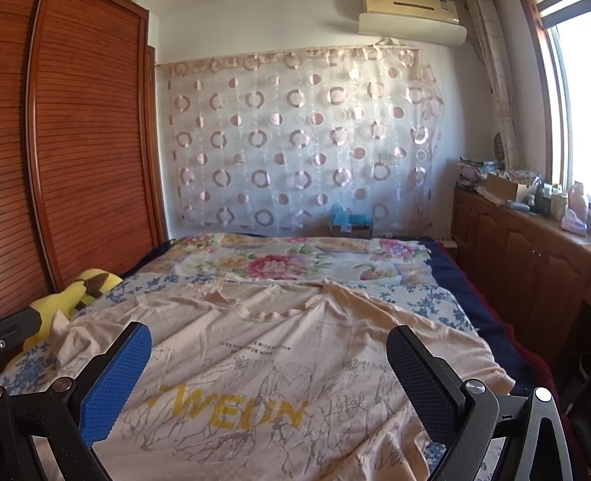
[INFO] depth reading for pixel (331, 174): 7ft
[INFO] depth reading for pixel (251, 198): 7ft
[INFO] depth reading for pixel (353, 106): 6ft
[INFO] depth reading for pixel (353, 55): 6ft
